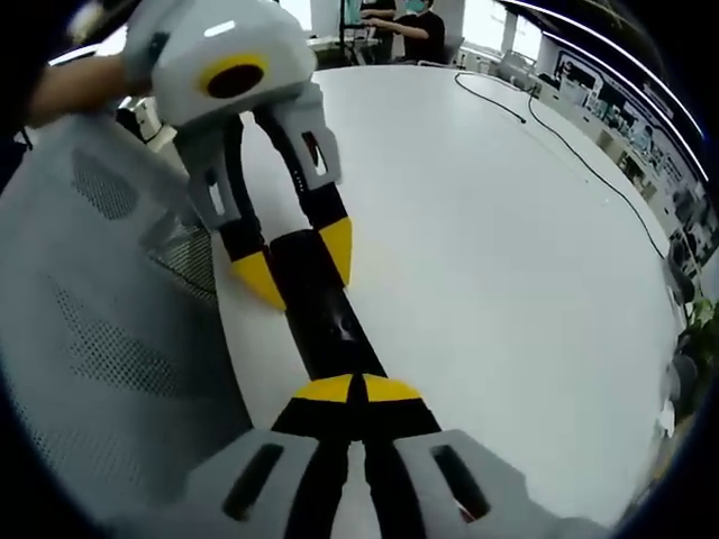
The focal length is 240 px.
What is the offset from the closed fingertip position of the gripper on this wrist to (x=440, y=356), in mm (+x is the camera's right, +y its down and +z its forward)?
(44, 2, 15)

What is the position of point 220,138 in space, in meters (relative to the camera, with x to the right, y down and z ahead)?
(-0.074, -0.071, 0.098)

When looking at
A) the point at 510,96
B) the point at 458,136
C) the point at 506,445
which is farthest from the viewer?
the point at 510,96

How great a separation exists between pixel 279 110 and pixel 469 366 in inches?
7.68

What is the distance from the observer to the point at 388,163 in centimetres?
24.5

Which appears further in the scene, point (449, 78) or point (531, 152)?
point (449, 78)

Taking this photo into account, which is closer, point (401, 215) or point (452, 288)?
point (452, 288)

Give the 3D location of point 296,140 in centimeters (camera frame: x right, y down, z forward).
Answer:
(-3.3, -7.0, 11.2)

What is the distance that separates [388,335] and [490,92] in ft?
2.512

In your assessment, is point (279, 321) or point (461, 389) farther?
point (279, 321)

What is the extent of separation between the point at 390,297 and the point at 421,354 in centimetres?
4.6

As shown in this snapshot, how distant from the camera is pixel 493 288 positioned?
0.548 ft

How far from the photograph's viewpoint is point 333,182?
12.6 centimetres

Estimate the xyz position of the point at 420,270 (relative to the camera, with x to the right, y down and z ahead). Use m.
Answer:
(0.048, 0.000, 0.176)

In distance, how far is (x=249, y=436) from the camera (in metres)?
0.050

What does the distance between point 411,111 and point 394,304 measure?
344 mm

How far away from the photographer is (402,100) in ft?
1.181

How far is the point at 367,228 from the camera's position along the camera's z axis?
197 millimetres

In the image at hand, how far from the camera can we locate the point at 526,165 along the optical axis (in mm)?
263

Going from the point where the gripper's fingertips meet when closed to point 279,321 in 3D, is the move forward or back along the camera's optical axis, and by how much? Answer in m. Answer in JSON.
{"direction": "forward", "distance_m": 0.029}

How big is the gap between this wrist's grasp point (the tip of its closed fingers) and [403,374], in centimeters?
2.4

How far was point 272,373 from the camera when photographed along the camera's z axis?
0.455 ft

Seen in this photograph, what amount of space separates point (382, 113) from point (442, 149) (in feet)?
0.426

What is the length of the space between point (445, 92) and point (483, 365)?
1.862 ft

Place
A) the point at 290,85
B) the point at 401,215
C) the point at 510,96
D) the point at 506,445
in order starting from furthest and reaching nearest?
the point at 510,96 > the point at 401,215 > the point at 506,445 > the point at 290,85

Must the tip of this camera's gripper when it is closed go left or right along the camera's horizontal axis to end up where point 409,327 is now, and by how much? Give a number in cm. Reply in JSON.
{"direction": "right", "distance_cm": 2.3}

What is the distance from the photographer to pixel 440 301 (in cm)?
16.3
